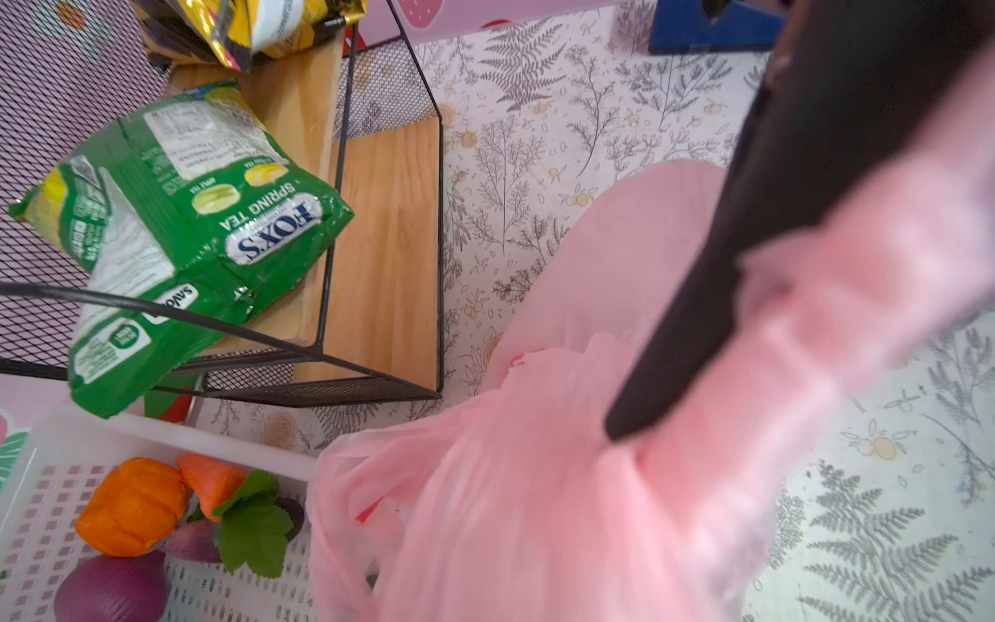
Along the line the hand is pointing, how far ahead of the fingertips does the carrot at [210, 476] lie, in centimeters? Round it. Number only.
14
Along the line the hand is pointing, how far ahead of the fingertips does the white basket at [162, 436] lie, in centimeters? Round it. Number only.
13
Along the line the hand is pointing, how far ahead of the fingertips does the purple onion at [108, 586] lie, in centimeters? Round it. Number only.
10
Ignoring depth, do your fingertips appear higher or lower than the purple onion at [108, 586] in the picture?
Higher
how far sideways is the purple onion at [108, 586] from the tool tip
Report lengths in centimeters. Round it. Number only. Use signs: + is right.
-30
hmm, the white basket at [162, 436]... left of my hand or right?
left
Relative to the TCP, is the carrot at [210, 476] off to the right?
No
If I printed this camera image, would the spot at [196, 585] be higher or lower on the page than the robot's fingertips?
Lower
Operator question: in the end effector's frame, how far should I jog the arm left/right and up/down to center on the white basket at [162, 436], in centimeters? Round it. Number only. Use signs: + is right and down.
-23, 9
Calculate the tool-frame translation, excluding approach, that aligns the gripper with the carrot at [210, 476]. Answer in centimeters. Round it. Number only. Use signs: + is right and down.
-22, 14
